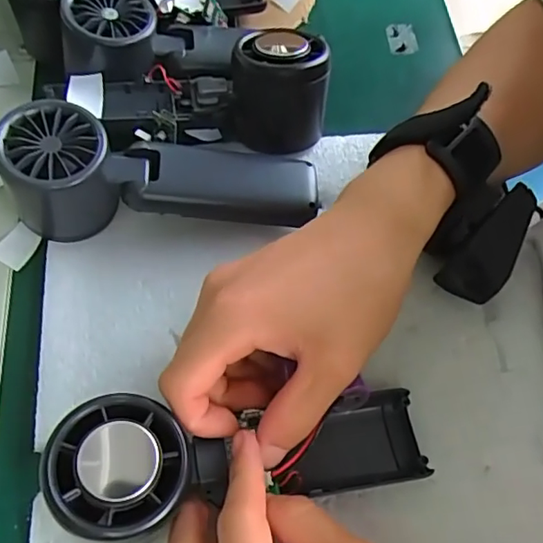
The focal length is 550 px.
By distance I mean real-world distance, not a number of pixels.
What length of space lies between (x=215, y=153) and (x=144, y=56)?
0.276 ft

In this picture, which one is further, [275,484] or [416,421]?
[416,421]

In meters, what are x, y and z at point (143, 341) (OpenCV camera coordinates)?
(-0.067, 0.037, 0.286)

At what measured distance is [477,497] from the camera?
0.254 metres

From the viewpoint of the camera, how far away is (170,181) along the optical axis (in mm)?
294

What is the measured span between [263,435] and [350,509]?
0.061 m

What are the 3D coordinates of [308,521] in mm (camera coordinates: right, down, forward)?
(14, 93, 202)

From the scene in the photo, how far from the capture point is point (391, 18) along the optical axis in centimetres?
41.3

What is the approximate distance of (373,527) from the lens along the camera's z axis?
0.248m

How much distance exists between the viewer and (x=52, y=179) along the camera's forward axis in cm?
26.5

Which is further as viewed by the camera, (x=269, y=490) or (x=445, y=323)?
(x=445, y=323)

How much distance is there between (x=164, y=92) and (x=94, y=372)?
0.175m

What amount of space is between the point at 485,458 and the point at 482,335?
62 millimetres

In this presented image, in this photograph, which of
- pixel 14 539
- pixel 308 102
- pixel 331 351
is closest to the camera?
pixel 331 351

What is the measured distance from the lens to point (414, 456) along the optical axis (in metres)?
0.252

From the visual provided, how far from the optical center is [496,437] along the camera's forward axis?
264mm

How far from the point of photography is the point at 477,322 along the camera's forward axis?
28.9 cm

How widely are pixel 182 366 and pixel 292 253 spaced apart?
0.064 meters

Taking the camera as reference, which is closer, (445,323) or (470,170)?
(470,170)

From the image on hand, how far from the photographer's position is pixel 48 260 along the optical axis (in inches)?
11.85

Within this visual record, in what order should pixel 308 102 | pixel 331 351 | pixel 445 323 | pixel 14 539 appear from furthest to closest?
pixel 308 102
pixel 445 323
pixel 14 539
pixel 331 351

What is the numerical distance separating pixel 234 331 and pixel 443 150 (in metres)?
0.129

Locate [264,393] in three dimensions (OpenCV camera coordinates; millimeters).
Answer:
(-3, 57, 255)
